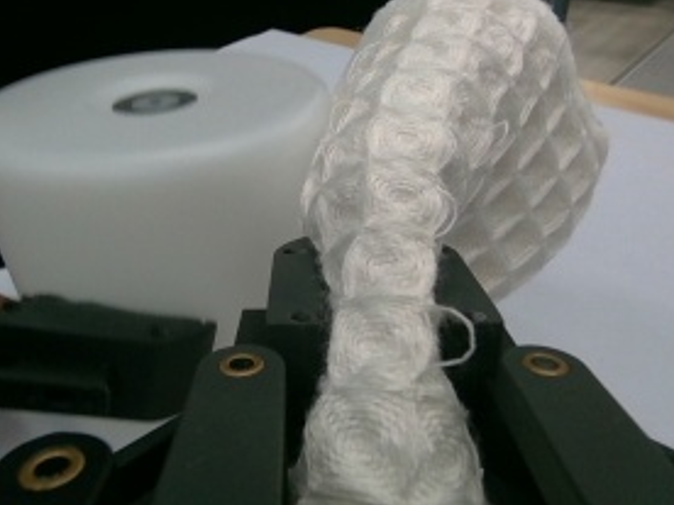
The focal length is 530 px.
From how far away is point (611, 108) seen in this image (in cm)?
39.8

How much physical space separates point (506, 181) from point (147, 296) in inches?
3.91

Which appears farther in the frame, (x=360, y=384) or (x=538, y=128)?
(x=538, y=128)

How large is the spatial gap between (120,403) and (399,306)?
96mm

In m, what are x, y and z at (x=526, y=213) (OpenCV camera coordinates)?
(0.052, -0.011, 0.149)

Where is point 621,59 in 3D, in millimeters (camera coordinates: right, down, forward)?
(1219, -828, 2308)

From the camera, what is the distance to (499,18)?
0.367 feet

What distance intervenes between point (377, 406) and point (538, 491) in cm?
2.3

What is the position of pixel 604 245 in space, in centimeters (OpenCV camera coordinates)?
(13.8, -0.4, 27.8)

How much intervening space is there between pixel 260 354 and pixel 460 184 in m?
0.052

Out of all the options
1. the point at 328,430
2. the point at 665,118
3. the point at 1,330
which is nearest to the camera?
the point at 328,430

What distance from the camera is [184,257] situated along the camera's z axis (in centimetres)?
14.2

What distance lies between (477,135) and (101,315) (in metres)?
0.104

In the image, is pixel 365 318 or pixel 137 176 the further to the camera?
pixel 137 176

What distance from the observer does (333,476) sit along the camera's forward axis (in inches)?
2.41

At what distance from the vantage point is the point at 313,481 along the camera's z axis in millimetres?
62

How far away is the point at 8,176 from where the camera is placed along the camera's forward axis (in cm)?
13.1

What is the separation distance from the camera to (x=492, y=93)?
10.6 centimetres

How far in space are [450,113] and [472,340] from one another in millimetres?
41

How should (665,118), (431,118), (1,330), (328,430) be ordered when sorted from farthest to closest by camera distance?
1. (665,118)
2. (1,330)
3. (431,118)
4. (328,430)

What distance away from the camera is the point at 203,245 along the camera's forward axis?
142 millimetres

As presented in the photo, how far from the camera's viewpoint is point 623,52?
237.0 cm

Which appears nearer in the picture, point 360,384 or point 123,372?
point 360,384
